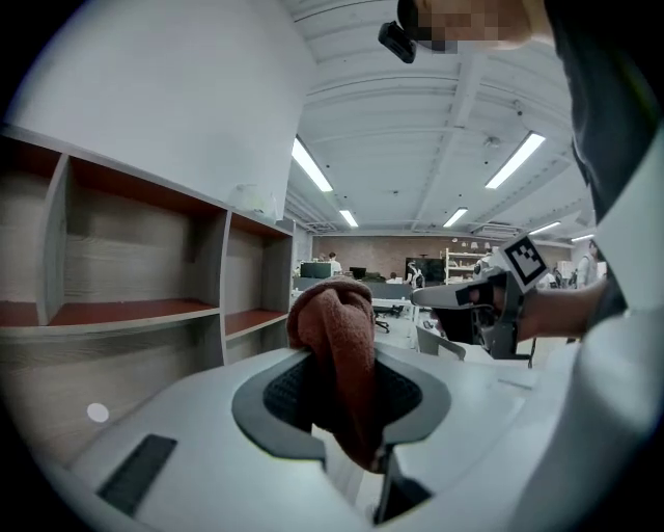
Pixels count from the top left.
Query: Assess if the spot at pixel column 348, row 329 is at a larger distance from the camera than the spot at pixel column 208, row 297.
Result: no
Query: Ranking the spot at pixel column 350, row 223 and the spot at pixel column 216, row 327 by distance from the camera, which comes out farther? Reply in plain English.
Result: The spot at pixel column 350, row 223, by depth.
Query: camera to the cloth @ column 339, row 324 distance pls
Measure in centimetres. No need to be exact. Reply in plain English. If it isn't there, say "unknown".
Result: Roughly 8 cm.
